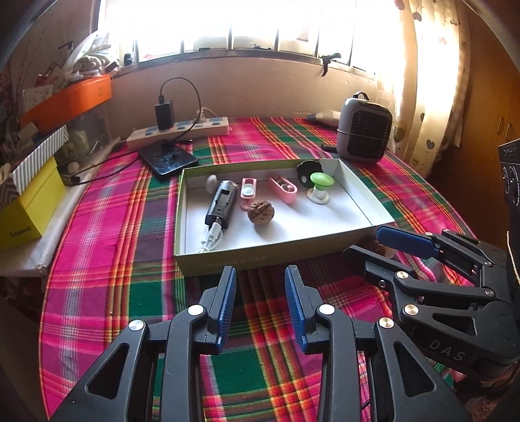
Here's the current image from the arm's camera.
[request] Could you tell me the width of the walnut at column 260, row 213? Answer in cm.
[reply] 2.7cm
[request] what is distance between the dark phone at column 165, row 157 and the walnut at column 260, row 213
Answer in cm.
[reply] 23.5cm
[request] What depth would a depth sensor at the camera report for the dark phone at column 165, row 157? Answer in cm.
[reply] 33.0cm
